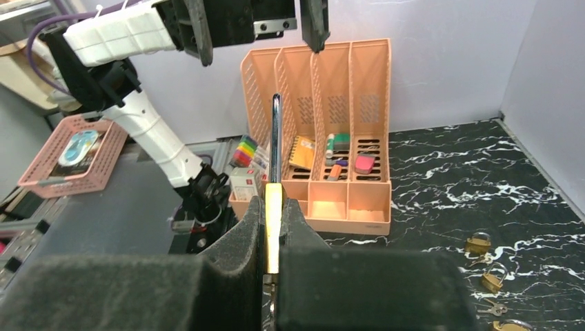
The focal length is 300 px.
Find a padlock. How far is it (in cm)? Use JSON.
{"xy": [478, 244], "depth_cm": 52.7}
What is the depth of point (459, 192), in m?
0.654
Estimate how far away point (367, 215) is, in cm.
63.7
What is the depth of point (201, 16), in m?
0.247
